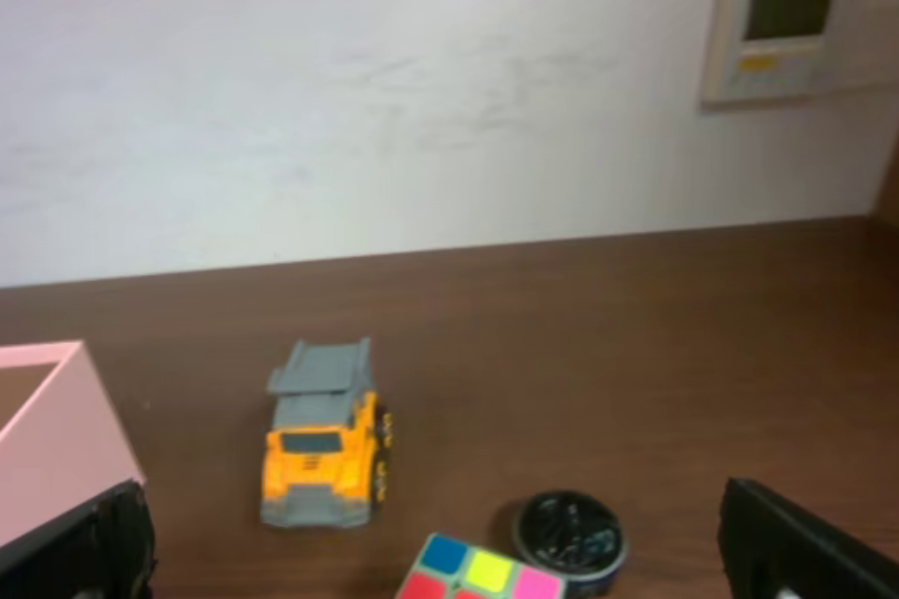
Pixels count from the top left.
**Question:** Say whether the multicoloured cube is less than 6 cm from the pincer tips.
A) Yes B) No
**Answer:** B) No

